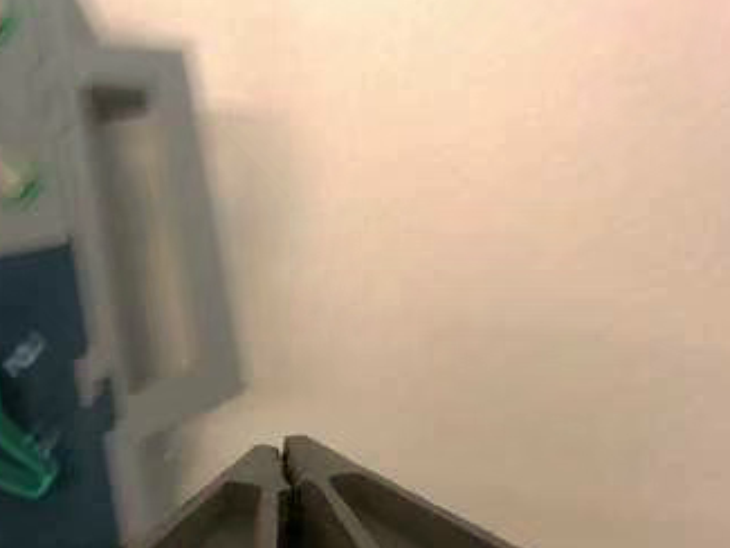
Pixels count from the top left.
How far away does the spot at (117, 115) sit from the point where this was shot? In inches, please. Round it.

Roughly 12 in

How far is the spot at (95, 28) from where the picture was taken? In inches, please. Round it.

Roughly 12 in

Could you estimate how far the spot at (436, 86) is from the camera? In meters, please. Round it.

Roughly 0.33 m

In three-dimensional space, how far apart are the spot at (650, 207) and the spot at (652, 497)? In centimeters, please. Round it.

Roughly 9 cm

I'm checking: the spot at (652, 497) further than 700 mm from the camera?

No

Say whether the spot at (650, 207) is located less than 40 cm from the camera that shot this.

Yes

